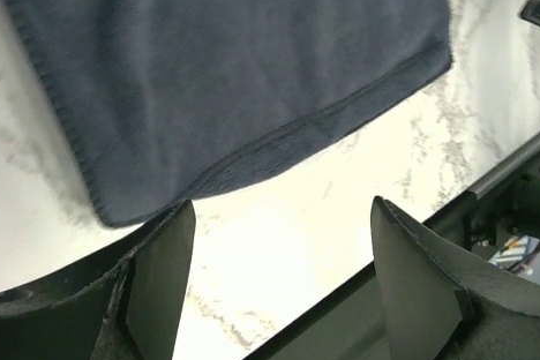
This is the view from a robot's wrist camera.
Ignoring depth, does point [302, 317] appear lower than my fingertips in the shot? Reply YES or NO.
YES
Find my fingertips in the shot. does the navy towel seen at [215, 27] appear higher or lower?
higher
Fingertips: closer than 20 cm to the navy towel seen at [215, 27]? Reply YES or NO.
YES
